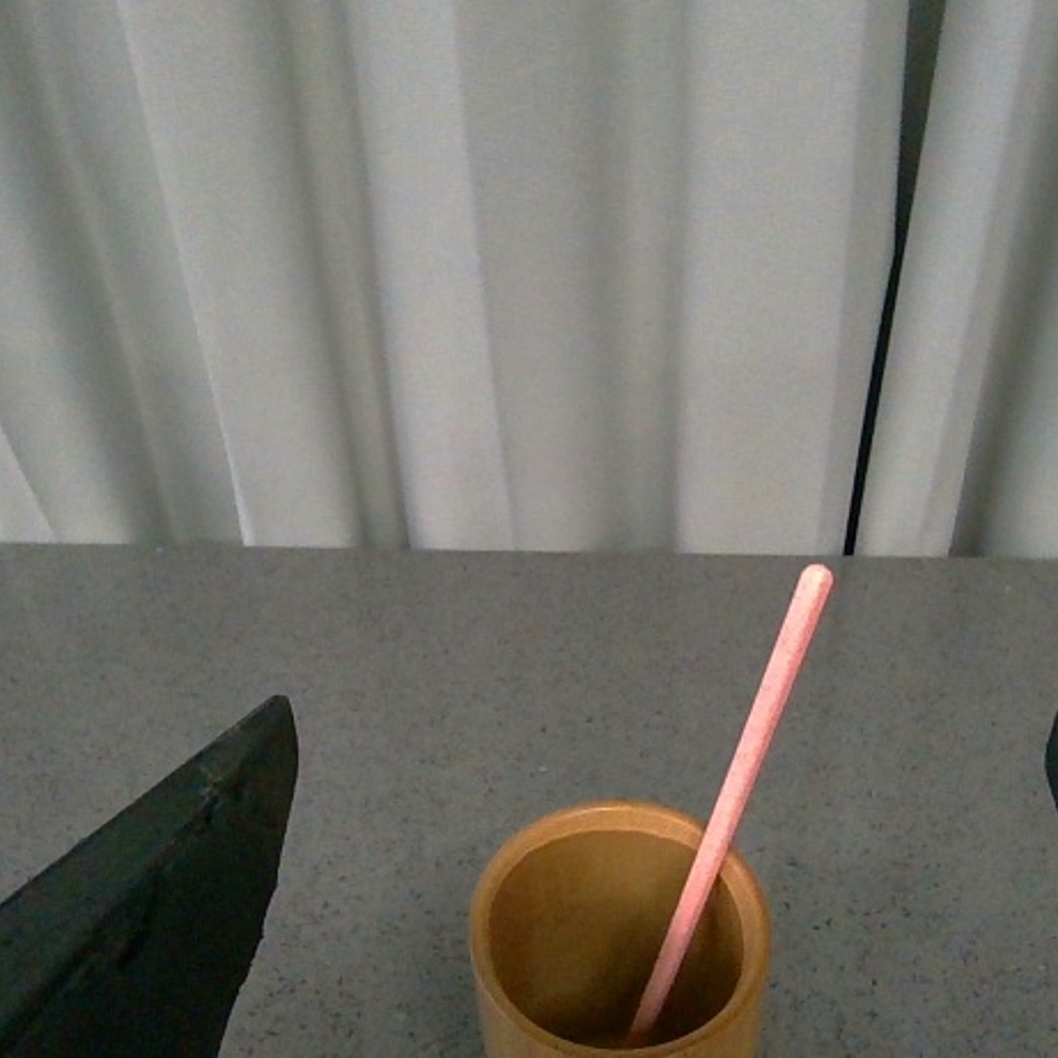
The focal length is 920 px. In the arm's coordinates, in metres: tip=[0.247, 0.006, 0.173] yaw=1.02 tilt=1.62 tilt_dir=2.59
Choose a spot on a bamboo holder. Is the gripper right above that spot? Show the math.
Bamboo holder: at (620, 930)
Going straight down, the gripper lands: below the image
Error right in the image ≈ 0.001 m
Error up in the image ≈ 0.127 m
Image right, in the arm's axes = (cos(yaw), sin(yaw)) = (cos(1.02), sin(1.02)) = (0.523, 0.852)
Image up, in the arm's axes = (-sin(yaw), cos(yaw)) = (-0.852, 0.523)
Move = error right · image right + error up · image up = 0.001 · (0.523, 0.852) + 0.127 · (-0.852, 0.523) = (-0.108, 0.067) m
Target = tip + move = (0.247, 0.006) + (-0.108, 0.067) = (0.139, 0.073) m
Distance to move = √((-0.108)² + 0.067²) = 0.127 m
Lined up (within 0.02 m)? 0.127 ≥ 0.02, so no
